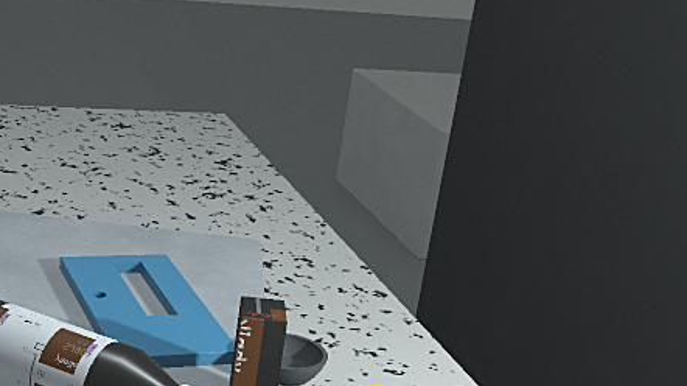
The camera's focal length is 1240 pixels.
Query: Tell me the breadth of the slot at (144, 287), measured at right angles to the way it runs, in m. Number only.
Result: 0.023
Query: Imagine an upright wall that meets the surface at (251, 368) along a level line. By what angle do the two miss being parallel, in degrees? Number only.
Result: 0
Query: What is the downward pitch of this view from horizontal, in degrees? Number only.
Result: 18
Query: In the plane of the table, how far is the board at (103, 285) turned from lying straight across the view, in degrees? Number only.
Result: 65
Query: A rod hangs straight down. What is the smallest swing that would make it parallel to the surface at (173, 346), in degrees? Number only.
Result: 89
